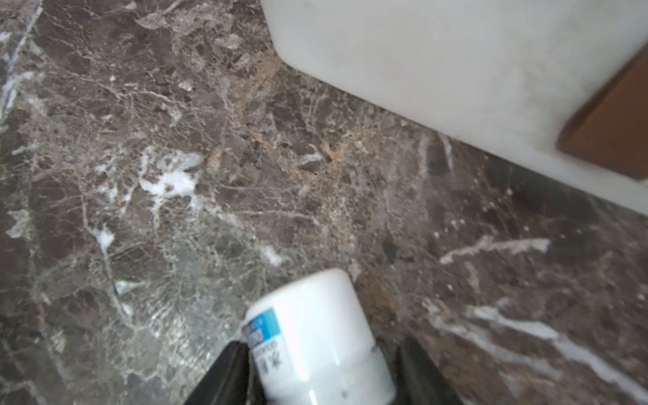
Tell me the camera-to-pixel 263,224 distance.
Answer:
121 mm.
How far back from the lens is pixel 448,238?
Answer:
112 mm.
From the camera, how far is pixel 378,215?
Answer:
117 mm.
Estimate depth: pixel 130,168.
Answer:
135 mm.
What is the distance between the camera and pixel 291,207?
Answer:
122 mm.
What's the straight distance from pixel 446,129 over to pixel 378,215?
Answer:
43 mm.
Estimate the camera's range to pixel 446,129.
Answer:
122 mm.
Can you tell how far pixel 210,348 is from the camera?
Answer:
109 mm.
